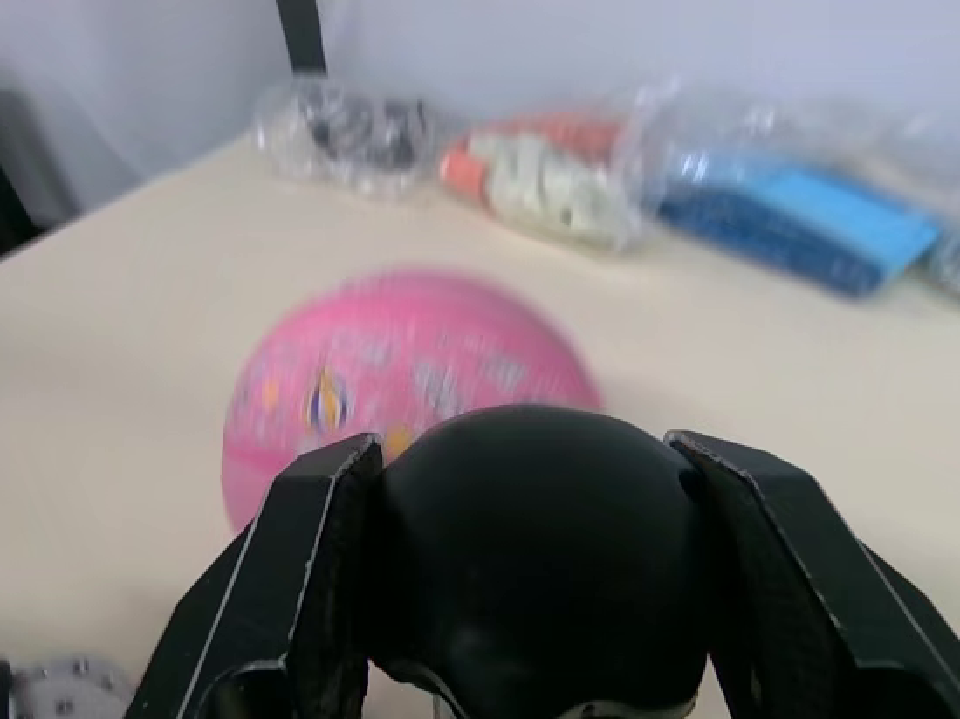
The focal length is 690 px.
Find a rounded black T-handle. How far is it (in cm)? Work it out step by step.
Location: (540, 540)
Opposite edges: (367, 576), (704, 581)
Apparent size = sqrt((704 - 367)^2 + (581 - 576)^2) = 337 px
Real size ≈ 3.8 cm
Distance from the camera = focal length * real size / apparent size = 690 * 3.8 / 337 = 7.8 cm
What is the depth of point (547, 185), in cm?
58.4
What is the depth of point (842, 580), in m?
0.062
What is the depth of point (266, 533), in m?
0.070
